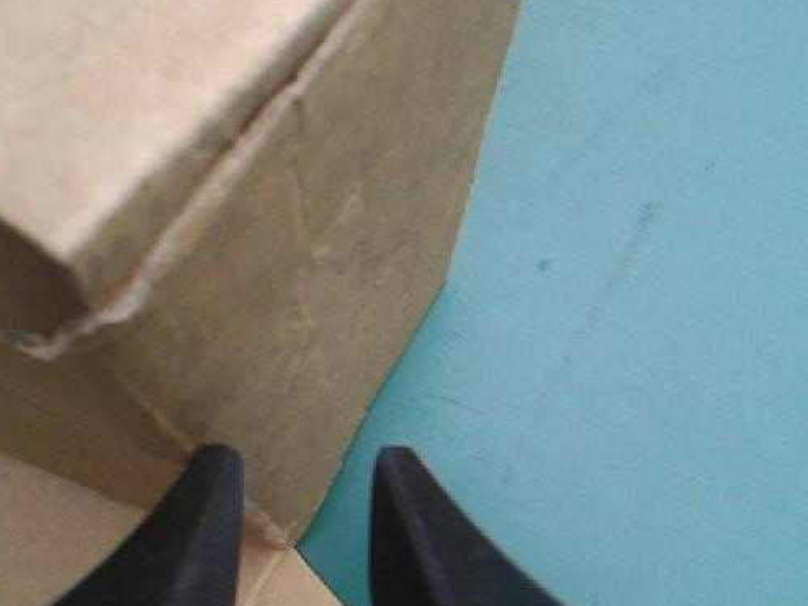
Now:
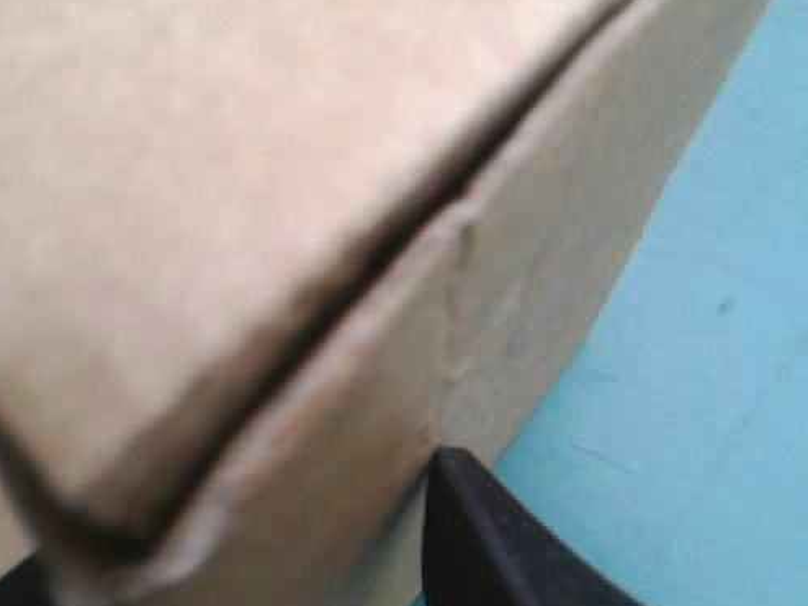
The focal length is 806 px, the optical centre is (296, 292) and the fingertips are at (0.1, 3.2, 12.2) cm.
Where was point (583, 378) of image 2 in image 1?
[433, 336]
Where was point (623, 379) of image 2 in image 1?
[467, 335]
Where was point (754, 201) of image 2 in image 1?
[562, 175]
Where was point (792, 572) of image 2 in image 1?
[611, 478]
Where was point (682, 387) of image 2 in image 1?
[515, 336]
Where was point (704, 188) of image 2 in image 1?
[518, 166]
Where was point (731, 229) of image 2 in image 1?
[544, 200]
